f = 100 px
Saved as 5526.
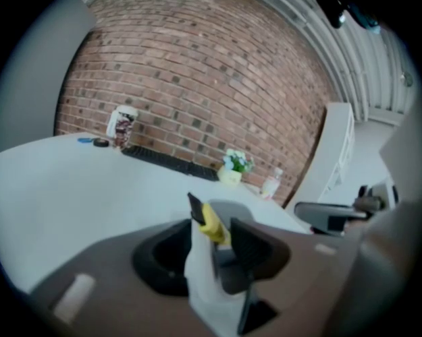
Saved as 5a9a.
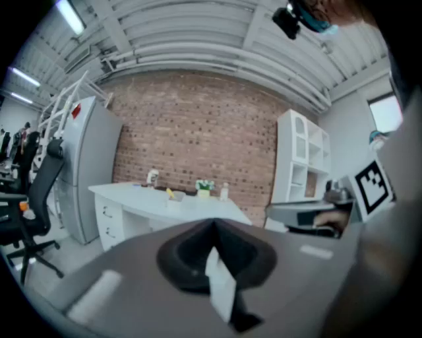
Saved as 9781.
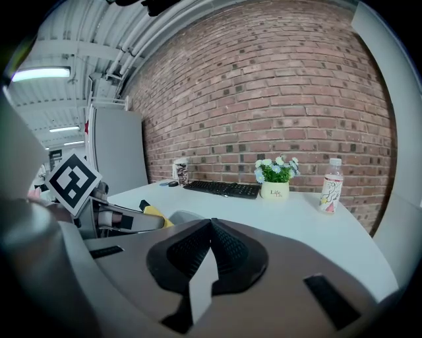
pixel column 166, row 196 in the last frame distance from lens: 490 millimetres
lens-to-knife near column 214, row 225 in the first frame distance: 79 millimetres
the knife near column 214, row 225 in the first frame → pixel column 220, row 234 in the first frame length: 24 millimetres
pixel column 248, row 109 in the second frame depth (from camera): 1170 millimetres
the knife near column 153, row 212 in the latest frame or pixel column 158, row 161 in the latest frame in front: the knife near column 153, row 212 in the latest frame
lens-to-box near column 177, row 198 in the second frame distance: 617 millimetres
